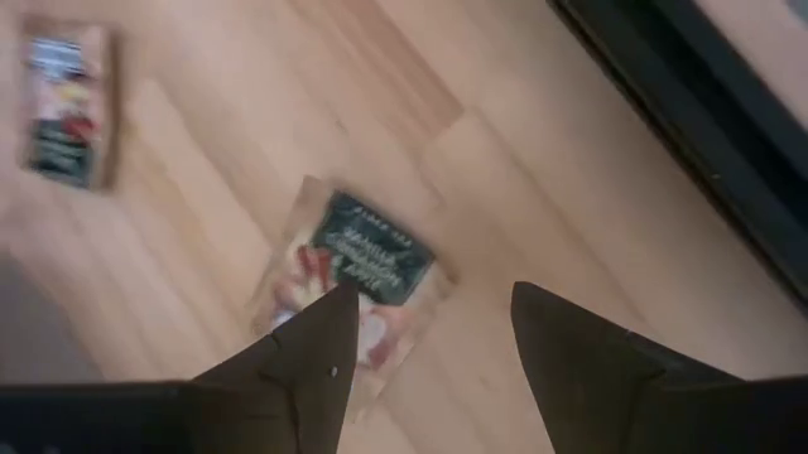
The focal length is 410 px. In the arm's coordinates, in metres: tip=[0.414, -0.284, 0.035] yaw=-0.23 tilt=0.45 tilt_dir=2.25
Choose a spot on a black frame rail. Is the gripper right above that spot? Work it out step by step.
Black frame rail: at (707, 139)
Spot straight below the gripper: (468, 273)
Error right in the image ≈ 0.064 m
Error up in the image ≈ 0.043 m
Image right, in the arm's axes = (cos(yaw), sin(yaw)) = (cos(-0.23), sin(-0.23)) = (0.974, -0.228)
Image up, in the arm's axes = (-sin(yaw), cos(yaw)) = (0.228, 0.974)
Move = error right × image right + error up × image up = 0.064 × (0.974, -0.228) + 0.043 × (0.228, 0.974) = (0.072, 0.027) m
Target = tip + move = (0.414, -0.284) + (0.072, 0.027) = (0.486, -0.257) m
Length of the move = √(0.072² + 0.027²) = 0.077 m
Lined up (within 0.02 m)? 0.077 ≥ 0.02, so no
